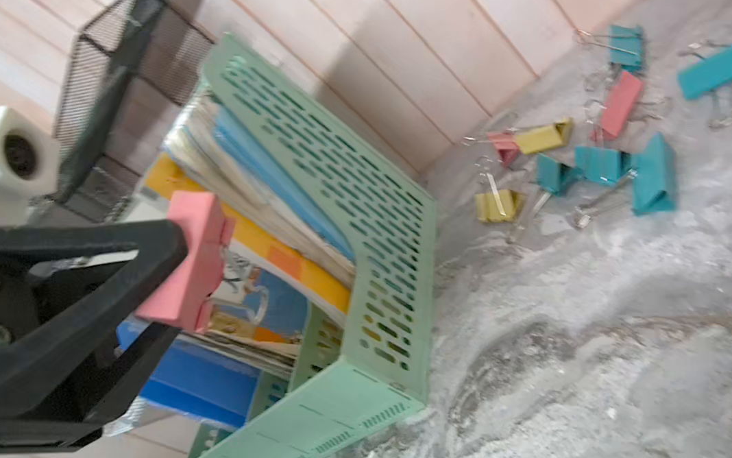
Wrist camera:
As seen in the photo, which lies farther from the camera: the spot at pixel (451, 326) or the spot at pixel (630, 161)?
spot at pixel (451, 326)
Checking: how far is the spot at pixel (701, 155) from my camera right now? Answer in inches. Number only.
11.0
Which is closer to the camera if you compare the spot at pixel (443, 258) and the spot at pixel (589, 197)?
spot at pixel (589, 197)
